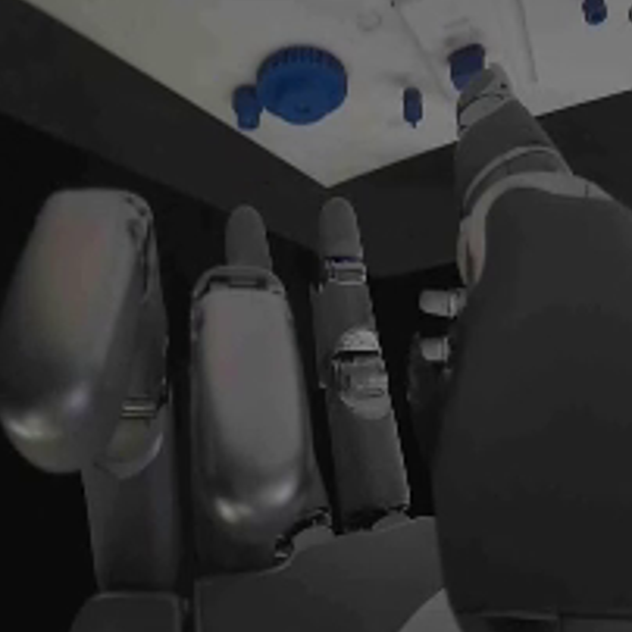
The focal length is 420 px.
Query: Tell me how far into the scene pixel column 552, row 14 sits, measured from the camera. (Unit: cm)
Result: 19.6 cm
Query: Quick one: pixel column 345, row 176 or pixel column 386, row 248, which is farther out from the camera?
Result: pixel column 386, row 248
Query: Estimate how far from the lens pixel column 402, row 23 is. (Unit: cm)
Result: 21.9 cm
